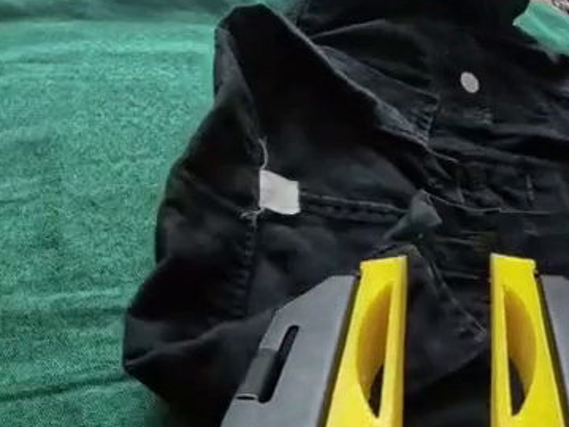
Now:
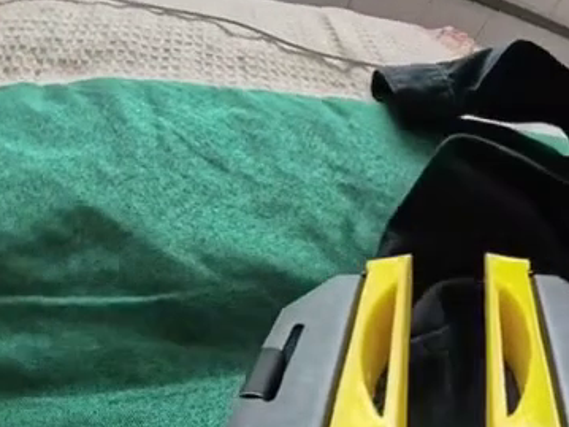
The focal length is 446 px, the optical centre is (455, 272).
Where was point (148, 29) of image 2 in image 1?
out of view
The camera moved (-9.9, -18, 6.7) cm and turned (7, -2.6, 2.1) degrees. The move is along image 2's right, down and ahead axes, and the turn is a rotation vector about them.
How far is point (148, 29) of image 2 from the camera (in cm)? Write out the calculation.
Match in image 1: out of view, so can't triangulate
Depth ≈ 29.3 cm
